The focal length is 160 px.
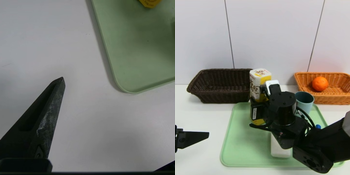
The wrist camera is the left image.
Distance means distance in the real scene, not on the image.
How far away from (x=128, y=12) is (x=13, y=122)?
258 mm

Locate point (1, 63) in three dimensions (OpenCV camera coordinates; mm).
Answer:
(-118, -34, 238)

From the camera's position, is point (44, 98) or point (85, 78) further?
point (85, 78)

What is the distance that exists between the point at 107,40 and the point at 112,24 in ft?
0.105

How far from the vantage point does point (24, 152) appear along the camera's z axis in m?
0.070

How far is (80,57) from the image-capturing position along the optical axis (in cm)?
25.6

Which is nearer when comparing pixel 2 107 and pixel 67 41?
pixel 2 107

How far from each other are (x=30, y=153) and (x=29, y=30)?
0.217 metres

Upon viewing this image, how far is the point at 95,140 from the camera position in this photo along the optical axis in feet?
0.814

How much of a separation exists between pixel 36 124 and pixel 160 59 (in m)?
0.262

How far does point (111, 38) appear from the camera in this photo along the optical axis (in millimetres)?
265

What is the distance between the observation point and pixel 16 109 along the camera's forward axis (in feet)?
0.772

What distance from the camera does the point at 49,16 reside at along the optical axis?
0.255 m

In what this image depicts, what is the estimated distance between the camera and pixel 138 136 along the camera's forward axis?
0.851ft

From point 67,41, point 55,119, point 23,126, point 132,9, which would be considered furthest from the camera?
point 132,9

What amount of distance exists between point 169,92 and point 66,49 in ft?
0.657

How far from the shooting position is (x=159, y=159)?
0.262m

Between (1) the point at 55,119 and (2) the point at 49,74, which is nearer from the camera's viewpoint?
(1) the point at 55,119

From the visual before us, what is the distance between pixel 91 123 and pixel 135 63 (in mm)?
129

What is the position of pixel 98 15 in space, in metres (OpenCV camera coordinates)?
(0.019, -0.121, 0.265)

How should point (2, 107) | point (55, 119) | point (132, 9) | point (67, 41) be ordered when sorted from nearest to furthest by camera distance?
1. point (55, 119)
2. point (2, 107)
3. point (67, 41)
4. point (132, 9)

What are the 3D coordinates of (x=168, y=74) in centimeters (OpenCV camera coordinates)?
(15.4, -2.5, 27.7)

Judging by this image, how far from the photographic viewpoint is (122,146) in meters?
0.254
